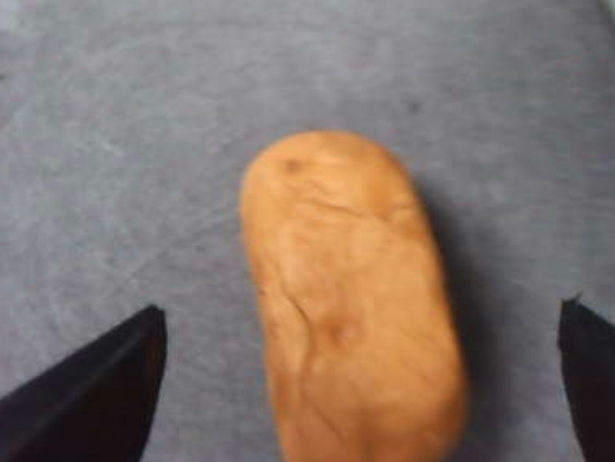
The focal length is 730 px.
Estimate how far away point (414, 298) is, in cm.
17.3
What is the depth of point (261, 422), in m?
0.205
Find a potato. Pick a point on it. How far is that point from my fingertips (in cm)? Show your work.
Where the fingertips would meet: at (367, 328), depth ~ 12.3 cm
Potato: at (350, 309), depth ~ 17.2 cm
Ahead = object depth - fingertip depth = 17.2 - 12.3 = 4.9 cm
Right of the fingertips ~ -0.3 cm
Down from the fingertips ~ 0.7 cm
Distance = sqrt(ahead**2 + right**2 + down**2) = sqrt(4.9**2 + (-0.3)**2 + 0.7**2) = 5.0 cm
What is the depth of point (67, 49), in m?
0.260
